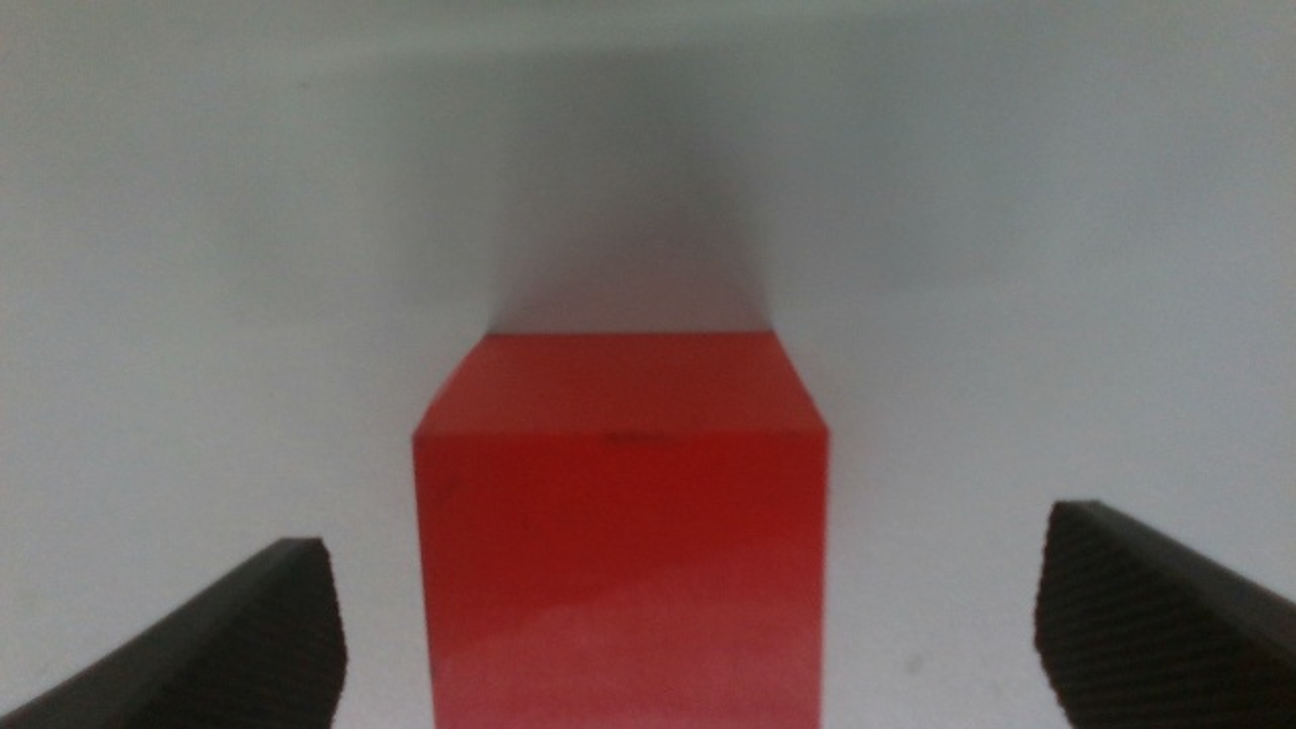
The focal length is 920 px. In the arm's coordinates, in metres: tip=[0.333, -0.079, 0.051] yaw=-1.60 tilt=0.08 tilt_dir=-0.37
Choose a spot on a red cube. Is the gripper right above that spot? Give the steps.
Red cube: at (622, 448)
Going straight down, the gripper lands at: (678, 603)
Gap right in the picture ≈ -0.007 m
Gap up in the picture ≈ 0.022 m
Picture right, in the arm's axes = (cos(yaw), sin(yaw)) = (cos(-1.60), sin(-1.60)) = (-0.029, -1.000)
Picture up, in the arm's axes = (-sin(yaw), cos(yaw)) = (1.000, -0.029)
Move = gap right × picture right + gap up × picture up = -0.007 × (-0.029, -1.000) + 0.022 × (1.000, -0.029) = (0.022, 0.006) m
Target = tip + move = (0.333, -0.079) + (0.022, 0.006) = (0.355, -0.073) m
Length of the move = √(0.022² + 0.006²) = 0.023 m
Lined up (within 0.02 m)? 0.023 ≥ 0.02, so no
